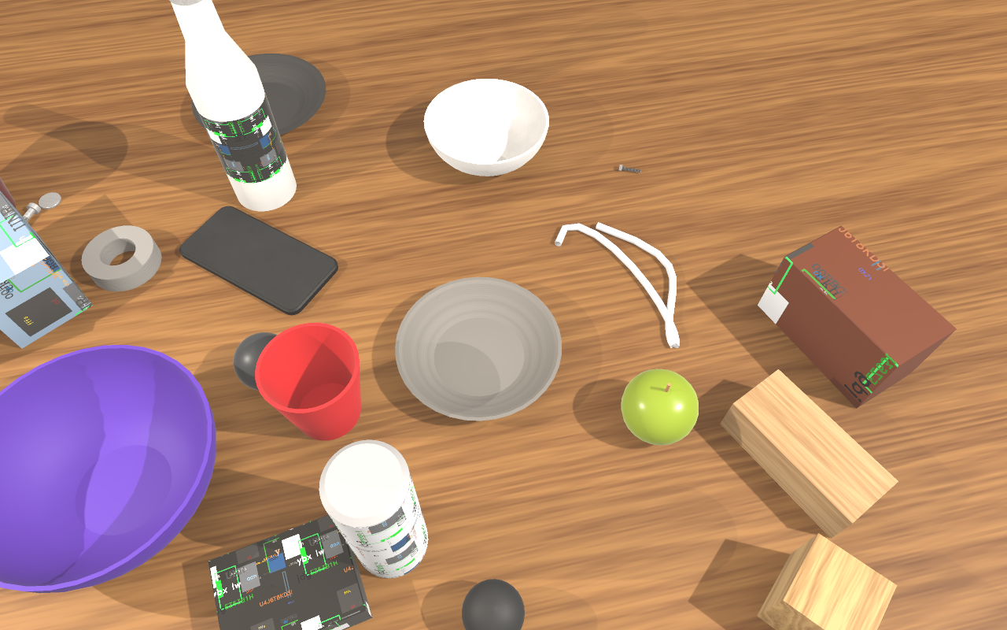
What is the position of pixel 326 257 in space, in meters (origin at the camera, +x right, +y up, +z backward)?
(-0.166, 0.054, -0.653)

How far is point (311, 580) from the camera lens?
1.557 feet

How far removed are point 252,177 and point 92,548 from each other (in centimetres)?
34.1

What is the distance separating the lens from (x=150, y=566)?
0.51 m

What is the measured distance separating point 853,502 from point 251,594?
0.43m

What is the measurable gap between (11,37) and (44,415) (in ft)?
1.89

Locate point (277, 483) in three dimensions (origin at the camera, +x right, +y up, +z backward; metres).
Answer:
(-0.176, -0.132, -0.541)

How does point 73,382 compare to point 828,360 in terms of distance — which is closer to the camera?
point 73,382

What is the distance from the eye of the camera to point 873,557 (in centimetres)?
51.2

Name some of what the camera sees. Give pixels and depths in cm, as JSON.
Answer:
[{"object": "bowl", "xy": [98, 465], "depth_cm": 54.4}, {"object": "cube", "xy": [826, 591], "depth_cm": 44.7}]

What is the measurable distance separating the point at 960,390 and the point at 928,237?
0.557 ft

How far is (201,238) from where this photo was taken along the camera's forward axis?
26.16 inches

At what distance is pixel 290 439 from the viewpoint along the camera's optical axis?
0.56 m

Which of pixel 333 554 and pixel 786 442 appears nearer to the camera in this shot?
pixel 333 554

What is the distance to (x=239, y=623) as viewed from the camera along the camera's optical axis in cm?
46.0

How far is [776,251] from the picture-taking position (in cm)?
66.9

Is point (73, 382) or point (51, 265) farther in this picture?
point (51, 265)

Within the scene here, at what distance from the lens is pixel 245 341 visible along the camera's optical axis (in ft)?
1.83
